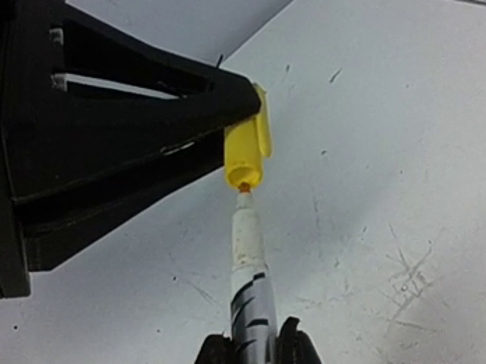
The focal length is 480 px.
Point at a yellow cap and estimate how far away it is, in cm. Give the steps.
Position in the image: (246, 147)
Edge pixels: (225, 138), (270, 138)
Span in pixels = 270 - 225 = 45 px
Real span ≈ 1.5 cm
Depth = focal length · real span / span in pixels = 480 · 1.5 / 45 = 16.0 cm
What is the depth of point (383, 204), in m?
0.38
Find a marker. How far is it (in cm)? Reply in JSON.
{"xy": [250, 300], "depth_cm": 10.0}
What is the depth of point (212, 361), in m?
0.08
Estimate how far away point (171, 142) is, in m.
0.13
